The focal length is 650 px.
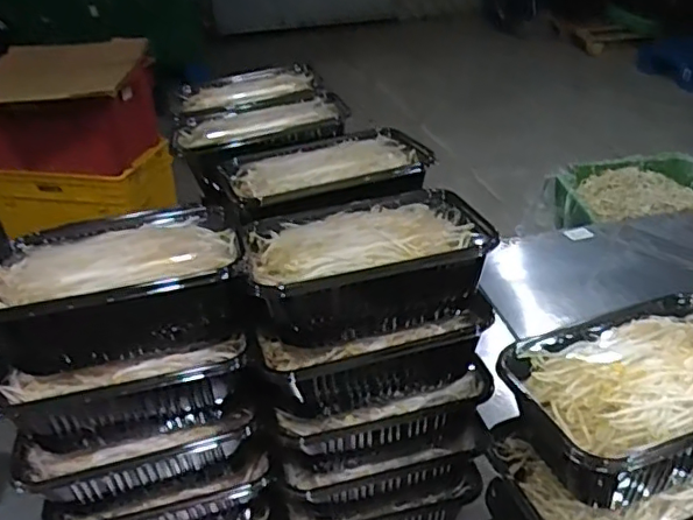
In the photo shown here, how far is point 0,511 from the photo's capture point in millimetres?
665

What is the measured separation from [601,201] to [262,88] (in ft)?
3.81

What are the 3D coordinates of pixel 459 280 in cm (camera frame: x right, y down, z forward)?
(8.1, 1.5, 46.5)

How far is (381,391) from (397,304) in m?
0.08

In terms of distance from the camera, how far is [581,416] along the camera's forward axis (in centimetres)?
40.5

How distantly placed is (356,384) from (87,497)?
22.2 cm

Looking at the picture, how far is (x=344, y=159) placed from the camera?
0.58 m

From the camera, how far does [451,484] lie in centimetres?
57.6

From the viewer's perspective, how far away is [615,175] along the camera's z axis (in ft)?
5.83

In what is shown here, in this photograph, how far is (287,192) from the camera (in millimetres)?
536

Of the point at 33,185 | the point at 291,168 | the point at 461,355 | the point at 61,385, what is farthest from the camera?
the point at 33,185

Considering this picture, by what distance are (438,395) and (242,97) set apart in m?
0.44

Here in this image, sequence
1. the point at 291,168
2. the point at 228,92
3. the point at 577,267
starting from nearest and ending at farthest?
the point at 291,168, the point at 228,92, the point at 577,267

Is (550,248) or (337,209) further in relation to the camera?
(550,248)

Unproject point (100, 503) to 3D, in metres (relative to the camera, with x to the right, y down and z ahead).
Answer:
(-0.188, 0.186, 0.503)

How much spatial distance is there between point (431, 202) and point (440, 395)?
15.6cm

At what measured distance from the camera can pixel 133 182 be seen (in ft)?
8.01

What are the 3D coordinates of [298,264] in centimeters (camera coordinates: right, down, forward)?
(-3.3, 0.3, 45.5)

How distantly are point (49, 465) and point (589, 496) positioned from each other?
0.39m

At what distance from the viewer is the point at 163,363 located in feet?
1.53

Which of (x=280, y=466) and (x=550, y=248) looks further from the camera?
(x=550, y=248)

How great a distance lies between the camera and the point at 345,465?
52.5cm

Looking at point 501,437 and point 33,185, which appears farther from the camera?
point 33,185
